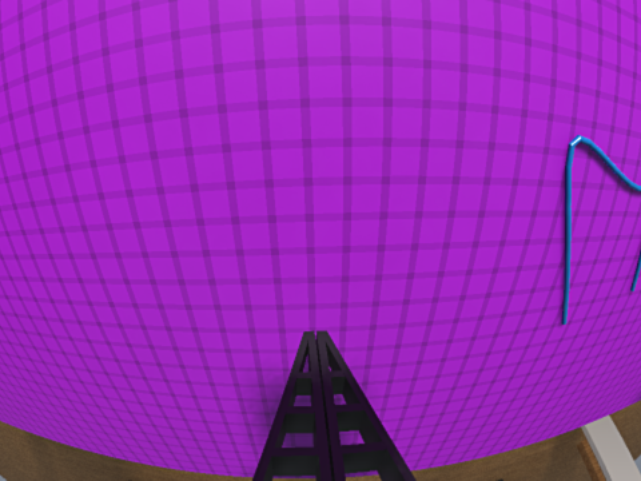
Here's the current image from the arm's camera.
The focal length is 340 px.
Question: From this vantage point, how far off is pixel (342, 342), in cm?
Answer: 17 centimeters

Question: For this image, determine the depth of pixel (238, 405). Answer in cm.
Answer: 19 centimeters

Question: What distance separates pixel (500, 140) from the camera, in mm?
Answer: 122 millimeters

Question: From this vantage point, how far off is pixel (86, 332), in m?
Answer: 0.16 meters

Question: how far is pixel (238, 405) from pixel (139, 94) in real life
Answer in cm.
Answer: 18 centimeters

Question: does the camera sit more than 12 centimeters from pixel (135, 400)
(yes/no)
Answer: yes

